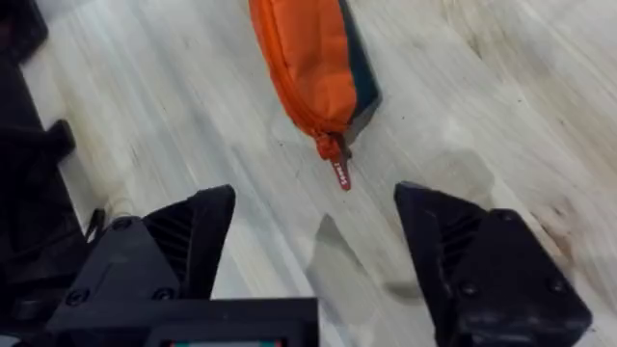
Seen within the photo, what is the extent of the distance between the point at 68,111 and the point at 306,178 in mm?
348

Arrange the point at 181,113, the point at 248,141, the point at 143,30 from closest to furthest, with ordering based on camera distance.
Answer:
the point at 248,141, the point at 181,113, the point at 143,30

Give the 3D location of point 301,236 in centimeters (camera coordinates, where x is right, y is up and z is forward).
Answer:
(-1.1, -6.2, 32.2)

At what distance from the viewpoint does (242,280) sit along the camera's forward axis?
34.0 centimetres

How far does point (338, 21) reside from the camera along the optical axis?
0.283m

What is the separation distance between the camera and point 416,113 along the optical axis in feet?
0.967

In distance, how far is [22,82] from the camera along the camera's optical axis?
0.498 metres

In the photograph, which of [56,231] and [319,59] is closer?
[319,59]

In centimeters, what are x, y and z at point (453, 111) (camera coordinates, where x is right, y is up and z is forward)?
(11.4, 4.6, 28.5)

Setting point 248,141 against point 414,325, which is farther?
point 248,141

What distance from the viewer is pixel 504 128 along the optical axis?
0.885 feet

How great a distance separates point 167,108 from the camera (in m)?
0.397

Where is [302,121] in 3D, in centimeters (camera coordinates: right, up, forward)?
(-0.8, 3.6, 26.9)

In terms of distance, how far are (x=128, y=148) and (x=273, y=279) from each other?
0.234 metres

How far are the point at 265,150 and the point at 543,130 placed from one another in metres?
0.232

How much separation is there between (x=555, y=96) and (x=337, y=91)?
16.0cm

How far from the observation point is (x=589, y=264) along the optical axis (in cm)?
24.2

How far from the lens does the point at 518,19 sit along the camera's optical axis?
27.4cm

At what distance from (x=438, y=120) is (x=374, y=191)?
0.078 meters

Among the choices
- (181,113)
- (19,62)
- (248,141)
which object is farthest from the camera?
(19,62)

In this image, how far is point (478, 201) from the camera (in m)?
0.271

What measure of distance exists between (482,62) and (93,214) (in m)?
0.420

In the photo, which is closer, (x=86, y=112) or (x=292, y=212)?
(x=292, y=212)
